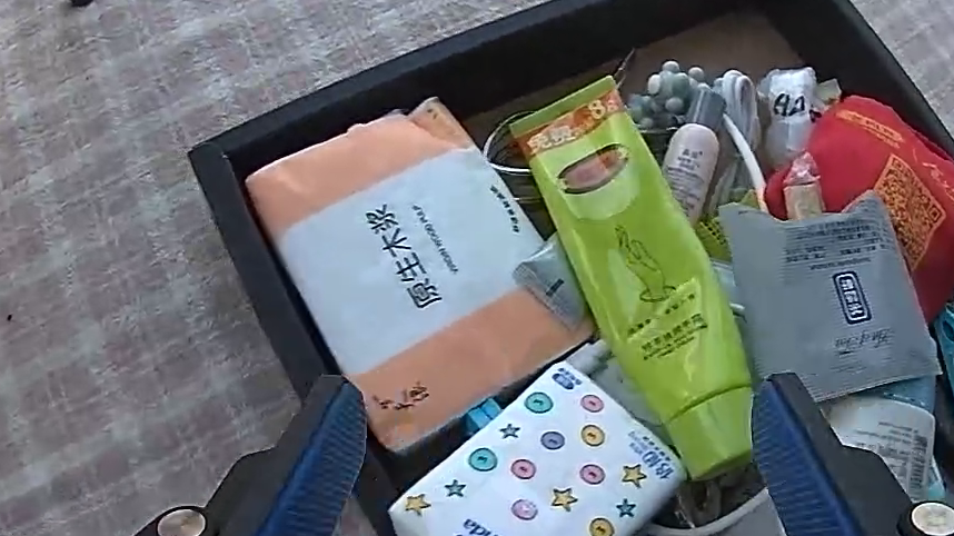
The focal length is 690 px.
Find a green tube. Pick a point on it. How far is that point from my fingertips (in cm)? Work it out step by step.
Where the fingertips would meet: pixel (564, 378), depth ≈ 13.1 cm
Green tube: pixel (641, 270), depth ≈ 22.7 cm
Ahead = object depth - fingertip depth = 22.7 - 13.1 = 9.6 cm
Right of the fingertips ≈ 2.5 cm
Down from the fingertips ≈ -1.1 cm
Distance = sqrt(ahead^2 + right^2 + down^2) = sqrt(9.6^2 + 2.5^2 + (-1.1)^2) = 10.0 cm
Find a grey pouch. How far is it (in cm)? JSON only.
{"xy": [835, 300], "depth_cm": 21.7}
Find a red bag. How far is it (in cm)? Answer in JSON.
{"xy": [896, 192], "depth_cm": 25.2}
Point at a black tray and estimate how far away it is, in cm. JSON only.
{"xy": [463, 53], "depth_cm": 26.6}
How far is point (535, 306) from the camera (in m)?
0.23
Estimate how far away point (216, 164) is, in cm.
22.0
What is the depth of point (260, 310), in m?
0.21
